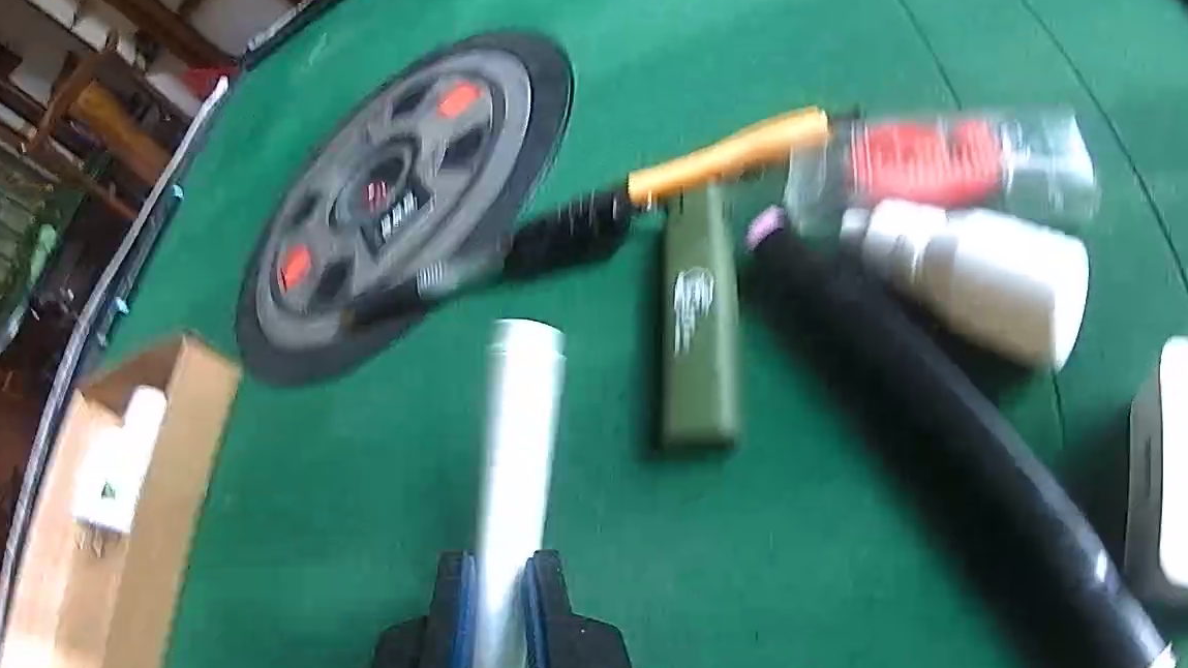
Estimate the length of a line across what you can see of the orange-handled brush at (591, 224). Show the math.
Actual size ≈ 2.1 cm
Edges: (580, 199), (606, 257)
Size in the image = √((606 − 580)² + (257 − 199)²) = 64 px
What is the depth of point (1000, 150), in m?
0.11
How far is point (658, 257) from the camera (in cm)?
18.7
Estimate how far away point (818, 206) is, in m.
0.14
